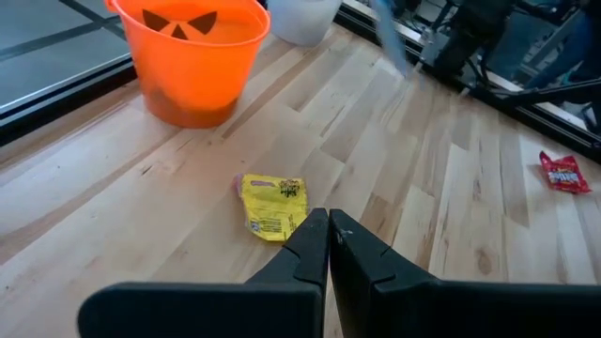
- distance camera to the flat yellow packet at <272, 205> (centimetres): 30.7
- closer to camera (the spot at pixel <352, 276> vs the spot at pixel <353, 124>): spot at pixel <352, 276>
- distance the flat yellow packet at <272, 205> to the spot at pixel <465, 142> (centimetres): 37.3
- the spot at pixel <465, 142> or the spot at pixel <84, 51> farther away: spot at pixel <84, 51>
